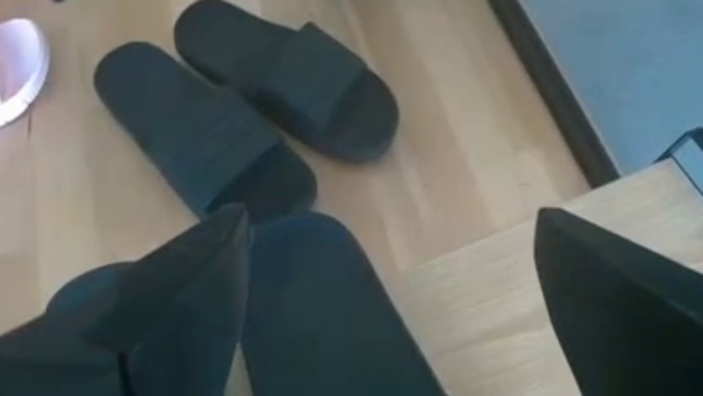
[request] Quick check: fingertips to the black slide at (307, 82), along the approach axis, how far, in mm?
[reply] 399 millimeters forward.
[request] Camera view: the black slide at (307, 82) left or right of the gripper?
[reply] From what I can see, left.
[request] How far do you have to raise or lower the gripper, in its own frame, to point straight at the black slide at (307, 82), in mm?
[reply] It's 73 millimeters down in the gripper's frame.
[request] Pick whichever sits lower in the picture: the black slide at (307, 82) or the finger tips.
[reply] In the picture, the finger tips appear lower than the black slide at (307, 82).
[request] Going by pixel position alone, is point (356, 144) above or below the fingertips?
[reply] Point (356, 144) appears above the fingertips in the image.
